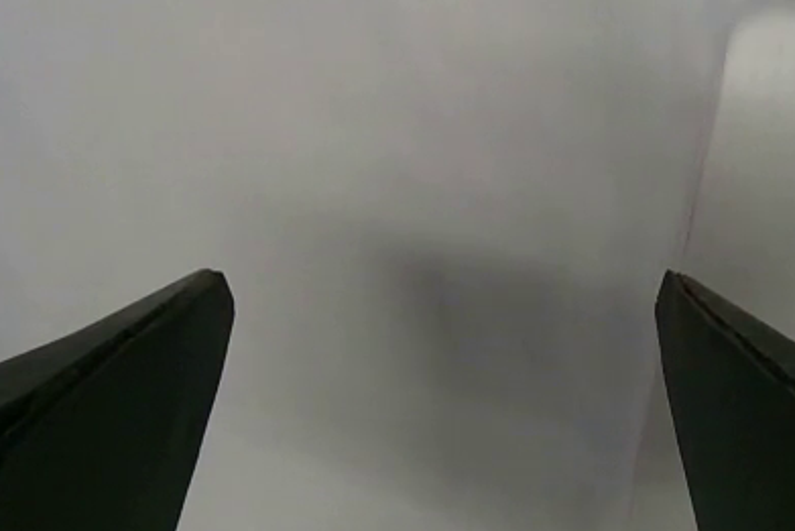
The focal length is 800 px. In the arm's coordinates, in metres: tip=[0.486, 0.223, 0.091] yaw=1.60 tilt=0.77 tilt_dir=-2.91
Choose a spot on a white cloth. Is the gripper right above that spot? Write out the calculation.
White cloth: at (334, 3)
Where the gripper would land: (506, 228)
Gap right in the picture ~ -0.048 m
Gap up in the picture ~ 0.061 m
Picture right, in the arm's axes = (cos(yaw), sin(yaw)) = (cos(1.60), sin(1.60)) = (-0.029, 1.000)
Picture up, in the arm's axes = (-sin(yaw), cos(yaw)) = (-1.000, -0.029)
Move = gap right * picture right + gap up * picture up = -0.048 * (-0.029, 1.000) + 0.061 * (-1.000, -0.029) = (-0.060, -0.050) m
New position = tip + move = (0.486, 0.223) + (-0.060, -0.050) = (0.426, 0.173) m
Distance to move = sqrt((-0.060)**2 + (-0.050)**2) = 0.078 m
Lined up (within 0.02 m)? 0.078 >= 0.02, so no
